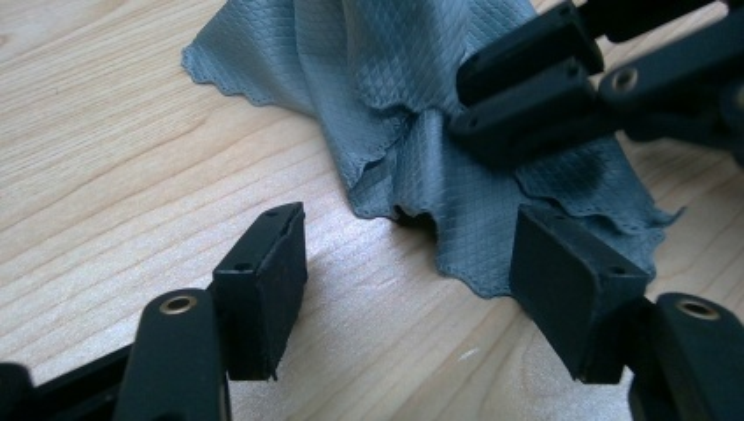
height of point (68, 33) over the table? around 0 centimetres
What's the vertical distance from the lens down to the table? around 10 centimetres
